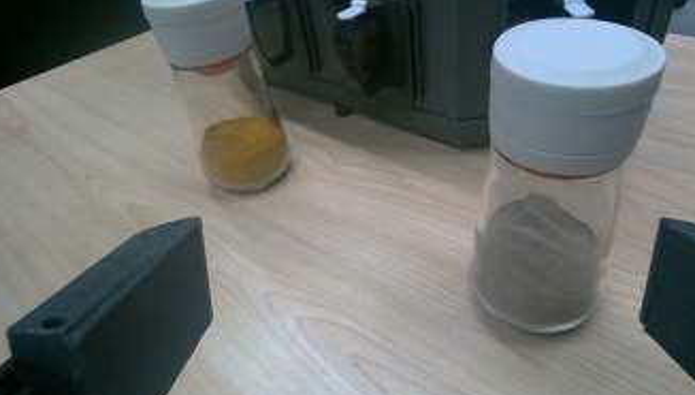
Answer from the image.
distance camera the spot at pixel (x=670, y=280)
8.8 centimetres
Depth of the grey-brown jar at (x=561, y=176) from the viewer?
16.5 centimetres
what is distance of the orange jar at (x=220, y=82) to the camera
30.1 centimetres
In this picture, how far from the camera is the spot at pixel (x=337, y=381)?
22.4 centimetres
Give me the range from the camera to the spot at pixel (x=154, y=280).
7.6 centimetres
Need to know if the spot at pixel (x=350, y=127) is further from the camera than the spot at pixel (x=531, y=361). Yes or no?
yes
What's the distance to the spot at pixel (x=423, y=389) from the camera position?
21.3 centimetres
